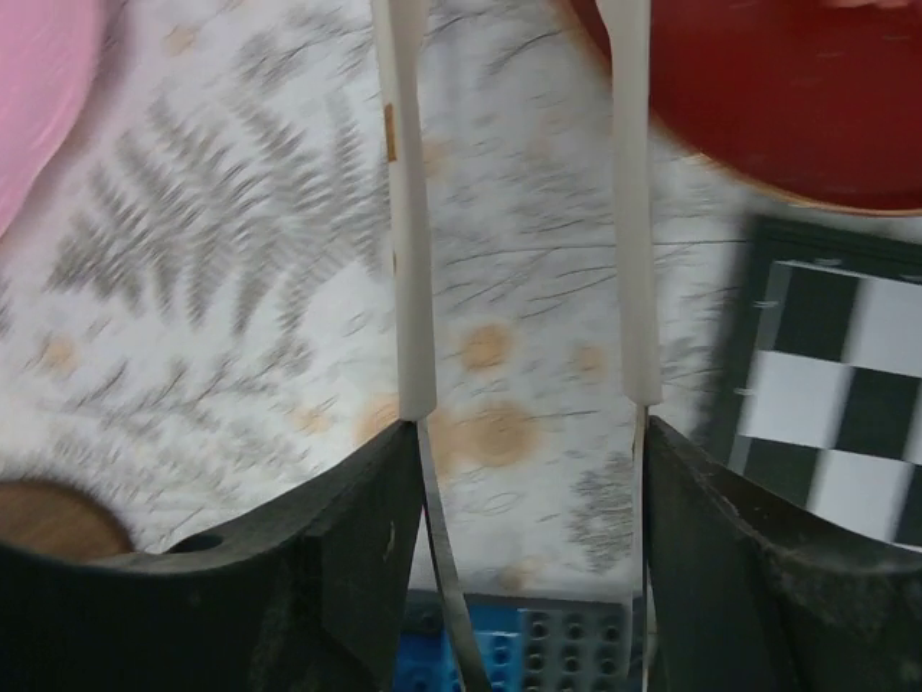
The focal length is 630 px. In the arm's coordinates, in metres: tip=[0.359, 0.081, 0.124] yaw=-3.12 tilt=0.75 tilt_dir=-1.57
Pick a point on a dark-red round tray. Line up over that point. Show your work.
Dark-red round tray: pixel (826, 97)
Going straight down, the gripper lands at: (528, 360)
Error right in the picture ≈ 0.122 m
Error up in the picture ≈ 0.106 m
Picture right, in the arm's axes = (cos(yaw), sin(yaw)) = (cos(-3.12), sin(-3.12)) = (-1.000, -0.022)
Picture up, in the arm's axes = (-sin(yaw), cos(yaw)) = (0.022, -1.000)
Move = error right · picture right + error up · picture up = 0.122 · (-1.000, -0.022) + 0.106 · (0.022, -1.000) = (-0.120, -0.109) m
Goal = tip + move = (0.359, 0.081) + (-0.120, -0.109) = (0.239, -0.028) m
Distance to move = √((-0.120)² + (-0.109)²) = 0.162 m
Lined up before the move (within 0.02 m)? 0.162 ≥ 0.02, so no
